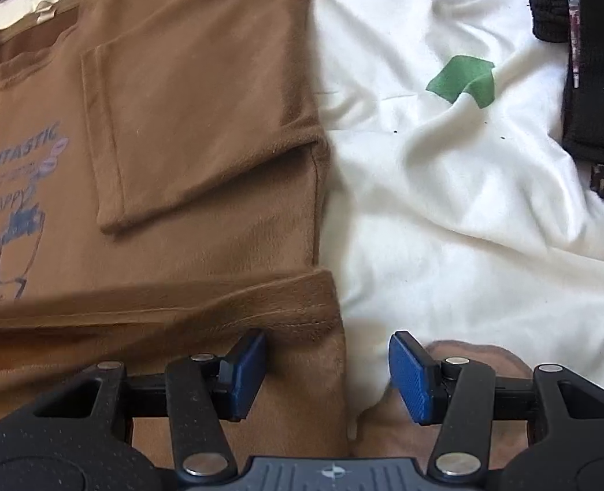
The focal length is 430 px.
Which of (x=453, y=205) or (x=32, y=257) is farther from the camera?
(x=32, y=257)

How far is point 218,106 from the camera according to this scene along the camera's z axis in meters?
0.23

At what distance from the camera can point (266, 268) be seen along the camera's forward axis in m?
0.18

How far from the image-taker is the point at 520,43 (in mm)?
206

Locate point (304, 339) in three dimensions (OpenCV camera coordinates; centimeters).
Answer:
(0.1, 3.3, 14.8)

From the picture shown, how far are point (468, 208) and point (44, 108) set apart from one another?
0.30m

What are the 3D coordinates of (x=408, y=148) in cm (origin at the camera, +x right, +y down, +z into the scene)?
(4.9, -4.5, 19.2)

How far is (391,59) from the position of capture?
0.23 m

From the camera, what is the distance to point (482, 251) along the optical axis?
177mm

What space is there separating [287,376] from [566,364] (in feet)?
0.37

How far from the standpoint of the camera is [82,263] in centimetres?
20.8

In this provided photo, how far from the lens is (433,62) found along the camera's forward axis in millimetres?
221

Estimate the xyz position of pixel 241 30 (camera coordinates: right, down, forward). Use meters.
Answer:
(-0.042, -0.139, 0.253)

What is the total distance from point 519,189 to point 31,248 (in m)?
0.27

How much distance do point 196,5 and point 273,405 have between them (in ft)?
0.90

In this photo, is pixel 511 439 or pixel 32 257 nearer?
pixel 511 439

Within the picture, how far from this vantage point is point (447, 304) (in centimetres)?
17.1

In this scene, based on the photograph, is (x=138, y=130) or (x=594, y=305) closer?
(x=594, y=305)

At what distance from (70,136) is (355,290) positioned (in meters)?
0.21

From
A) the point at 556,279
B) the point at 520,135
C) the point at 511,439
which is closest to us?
the point at 511,439

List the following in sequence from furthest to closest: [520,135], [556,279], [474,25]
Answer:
[474,25], [520,135], [556,279]

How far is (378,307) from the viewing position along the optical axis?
0.18 meters

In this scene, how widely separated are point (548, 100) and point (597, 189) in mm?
55
